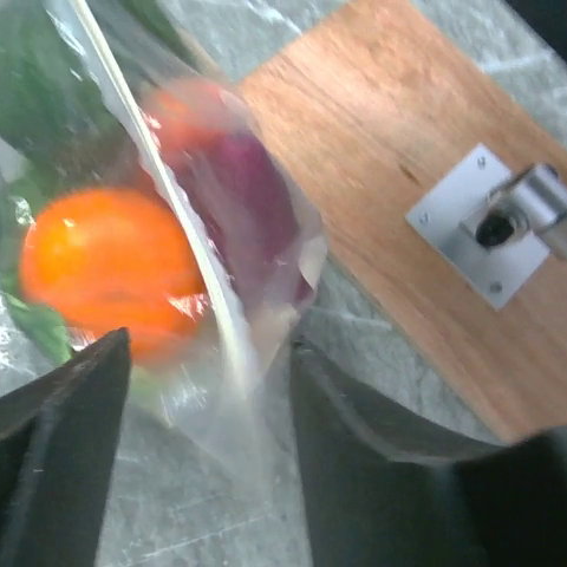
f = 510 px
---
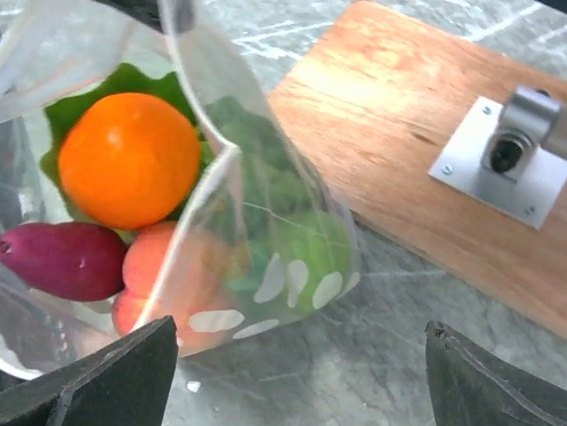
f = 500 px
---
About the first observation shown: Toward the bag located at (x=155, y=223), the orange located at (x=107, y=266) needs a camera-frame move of 0.018 m to the right, 0.016 m up and 0.000 m back.
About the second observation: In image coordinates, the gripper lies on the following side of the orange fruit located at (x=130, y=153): right.
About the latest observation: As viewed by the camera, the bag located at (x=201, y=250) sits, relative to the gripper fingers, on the left.
